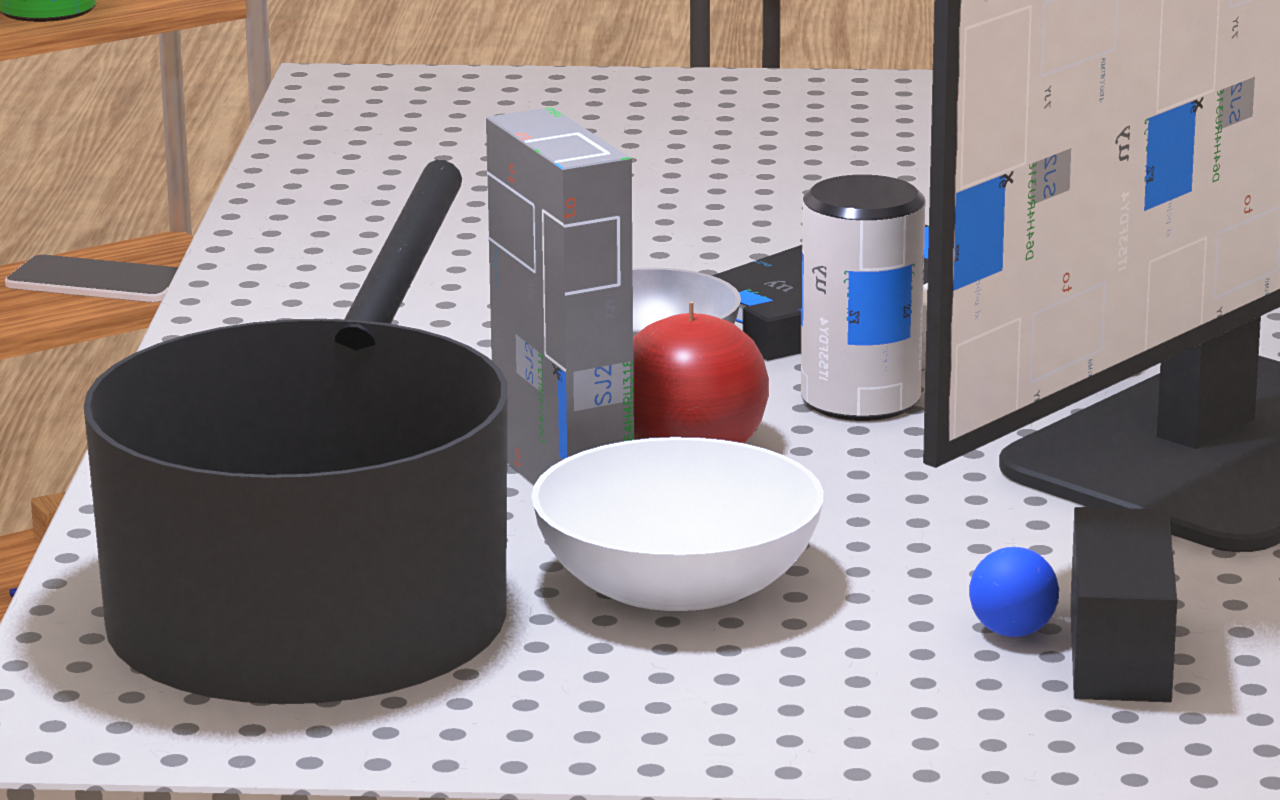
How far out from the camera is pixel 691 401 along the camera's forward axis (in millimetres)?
1916

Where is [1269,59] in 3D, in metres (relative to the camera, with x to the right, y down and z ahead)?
(0.321, -0.174, 1.883)

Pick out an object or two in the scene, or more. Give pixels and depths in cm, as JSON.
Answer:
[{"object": "pot", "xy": [314, 543], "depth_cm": 166.8}]

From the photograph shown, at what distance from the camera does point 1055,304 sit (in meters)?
1.796

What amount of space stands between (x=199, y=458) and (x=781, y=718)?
1.132 feet

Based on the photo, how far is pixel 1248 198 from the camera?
6.242 ft

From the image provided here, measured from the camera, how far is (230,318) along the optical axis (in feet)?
7.096

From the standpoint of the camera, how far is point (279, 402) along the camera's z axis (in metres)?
1.849

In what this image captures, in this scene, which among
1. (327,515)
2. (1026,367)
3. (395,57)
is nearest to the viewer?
(327,515)

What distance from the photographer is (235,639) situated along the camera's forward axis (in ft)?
5.542

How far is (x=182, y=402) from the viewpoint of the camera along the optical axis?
1.824 metres

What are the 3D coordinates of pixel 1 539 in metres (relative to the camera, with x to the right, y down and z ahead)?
(-0.595, 0.130, 3.441)

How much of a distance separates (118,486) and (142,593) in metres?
0.052

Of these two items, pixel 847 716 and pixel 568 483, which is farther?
pixel 568 483

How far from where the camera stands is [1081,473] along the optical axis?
191.7cm

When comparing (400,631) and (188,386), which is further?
(188,386)

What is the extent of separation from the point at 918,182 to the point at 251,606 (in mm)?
823

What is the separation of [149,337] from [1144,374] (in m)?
0.571
